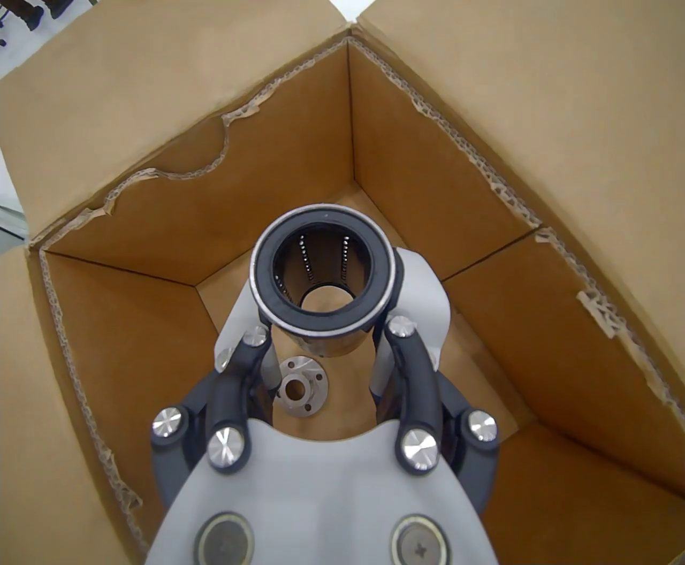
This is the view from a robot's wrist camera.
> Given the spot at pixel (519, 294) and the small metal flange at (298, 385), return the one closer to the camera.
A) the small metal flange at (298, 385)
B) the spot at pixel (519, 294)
B) the spot at pixel (519, 294)
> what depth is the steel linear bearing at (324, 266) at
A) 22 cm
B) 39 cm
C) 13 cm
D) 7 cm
C) 13 cm
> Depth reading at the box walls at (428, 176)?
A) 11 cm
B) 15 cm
B) 15 cm
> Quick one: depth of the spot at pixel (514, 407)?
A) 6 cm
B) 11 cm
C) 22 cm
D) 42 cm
C) 22 cm
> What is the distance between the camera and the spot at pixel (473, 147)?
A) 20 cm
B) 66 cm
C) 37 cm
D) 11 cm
D) 11 cm
